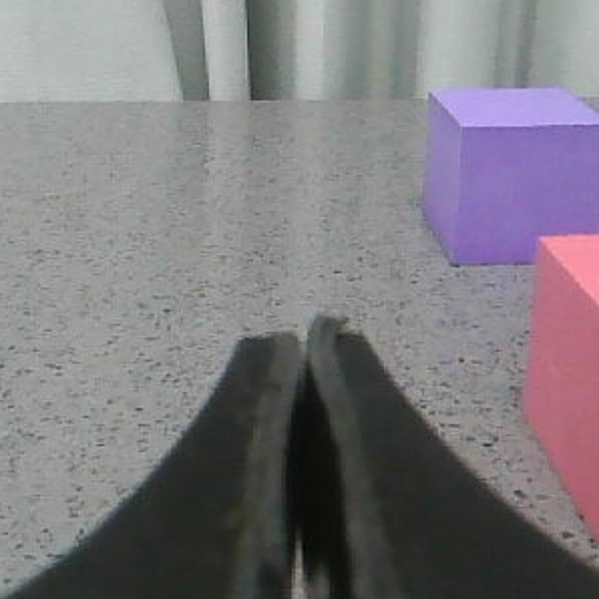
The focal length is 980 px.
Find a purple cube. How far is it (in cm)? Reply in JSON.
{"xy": [519, 155], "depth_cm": 39.0}
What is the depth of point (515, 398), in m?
0.308
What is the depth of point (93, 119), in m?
0.608
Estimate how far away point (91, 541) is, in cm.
7.3
